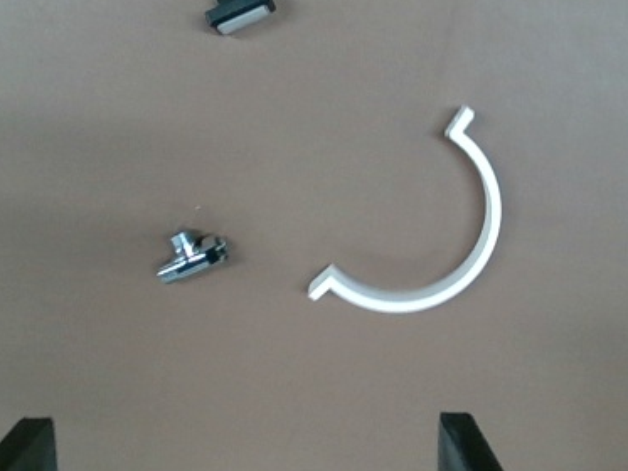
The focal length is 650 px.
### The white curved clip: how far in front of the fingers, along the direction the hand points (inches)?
The white curved clip is 14.4 inches ahead.

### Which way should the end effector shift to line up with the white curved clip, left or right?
Right!

